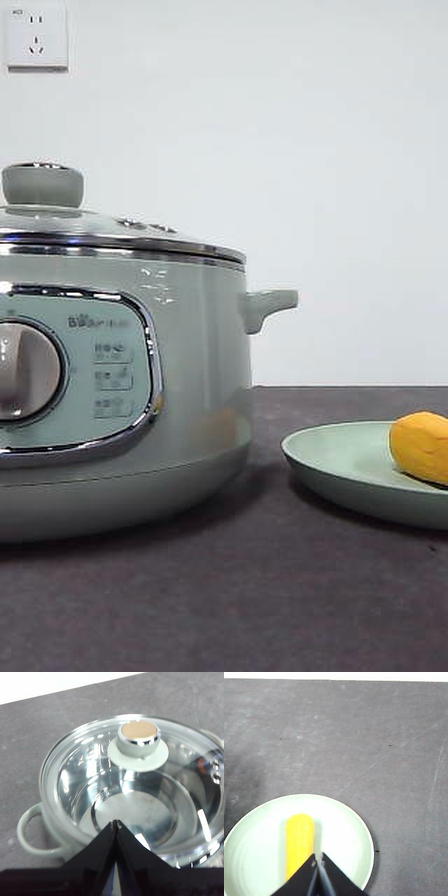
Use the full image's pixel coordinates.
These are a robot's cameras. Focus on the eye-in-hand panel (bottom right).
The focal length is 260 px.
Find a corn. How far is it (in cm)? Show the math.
Location: (298, 842)
Edge pixels: (286, 847), (313, 847)
Apparent span = 313 − 286 = 27 px
Actual span ≈ 3.6 cm
Distance from the camera = focal length × actual span ÷ apparent span = 260 × 3.6 ÷ 27 = 34.7 cm
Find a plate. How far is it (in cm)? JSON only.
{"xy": [250, 857], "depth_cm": 36.1}
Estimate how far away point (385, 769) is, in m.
0.468
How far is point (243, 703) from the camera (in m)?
0.673
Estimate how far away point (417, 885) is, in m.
0.324
